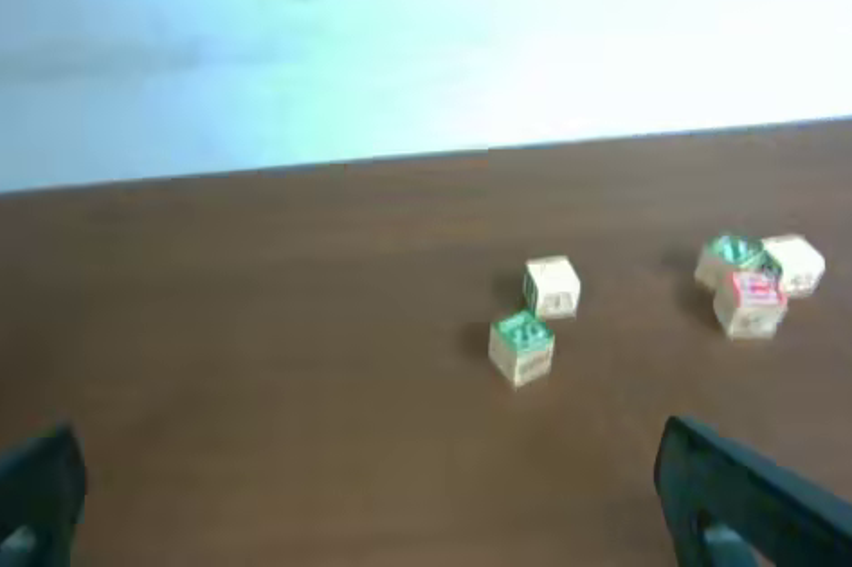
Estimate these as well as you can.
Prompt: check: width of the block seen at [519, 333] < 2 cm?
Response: No

